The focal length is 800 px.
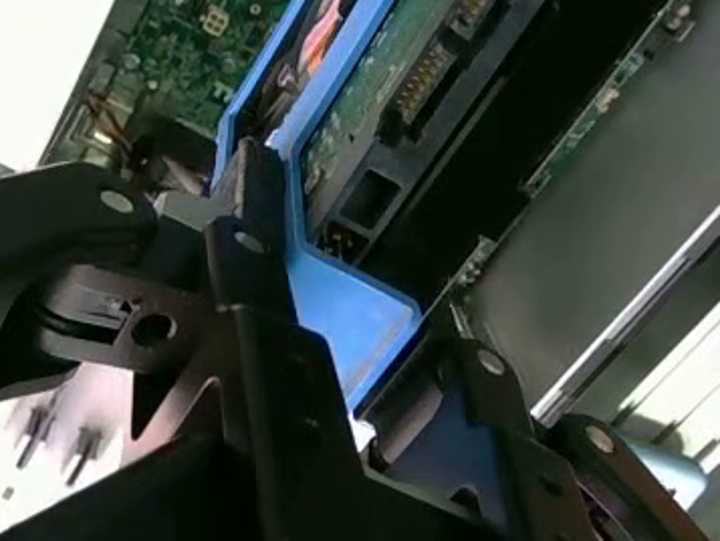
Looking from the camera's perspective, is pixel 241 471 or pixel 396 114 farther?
pixel 396 114

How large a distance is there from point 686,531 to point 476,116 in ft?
0.224

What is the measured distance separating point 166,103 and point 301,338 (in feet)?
1.166

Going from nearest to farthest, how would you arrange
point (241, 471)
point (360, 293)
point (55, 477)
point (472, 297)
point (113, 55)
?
point (241, 471)
point (360, 293)
point (113, 55)
point (472, 297)
point (55, 477)

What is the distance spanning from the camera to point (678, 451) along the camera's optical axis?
616 millimetres

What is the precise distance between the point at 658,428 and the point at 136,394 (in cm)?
56.5

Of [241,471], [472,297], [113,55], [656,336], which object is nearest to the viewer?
[241,471]

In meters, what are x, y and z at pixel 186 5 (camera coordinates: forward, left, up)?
(0.399, 0.088, 0.134)

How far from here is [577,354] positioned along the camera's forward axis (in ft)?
1.159

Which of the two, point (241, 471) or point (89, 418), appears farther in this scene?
point (89, 418)

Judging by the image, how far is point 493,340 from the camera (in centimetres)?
44.5

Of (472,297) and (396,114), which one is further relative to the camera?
(472,297)

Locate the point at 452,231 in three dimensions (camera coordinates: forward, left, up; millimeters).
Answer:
(141, -16, 7)

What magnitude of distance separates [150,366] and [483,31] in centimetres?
7.2

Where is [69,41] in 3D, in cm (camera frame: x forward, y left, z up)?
(26.7, 10.0, 7.9)

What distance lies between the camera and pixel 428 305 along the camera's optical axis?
0.145 m

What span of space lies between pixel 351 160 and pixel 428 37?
0.93 inches

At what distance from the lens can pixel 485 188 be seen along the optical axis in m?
0.139

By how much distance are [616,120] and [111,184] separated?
38.8 cm

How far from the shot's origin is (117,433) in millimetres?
536

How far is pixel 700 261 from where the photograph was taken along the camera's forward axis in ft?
1.074

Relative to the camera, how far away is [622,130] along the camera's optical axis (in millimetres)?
438

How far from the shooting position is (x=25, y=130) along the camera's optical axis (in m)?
0.279
